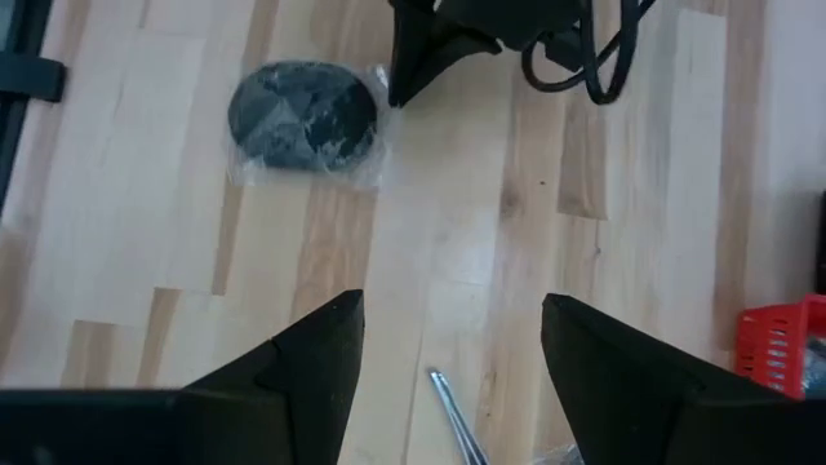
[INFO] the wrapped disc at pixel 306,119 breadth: 7.5 cm.
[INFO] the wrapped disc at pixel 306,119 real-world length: 11.2 cm.
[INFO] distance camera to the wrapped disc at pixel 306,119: 27.5 cm.
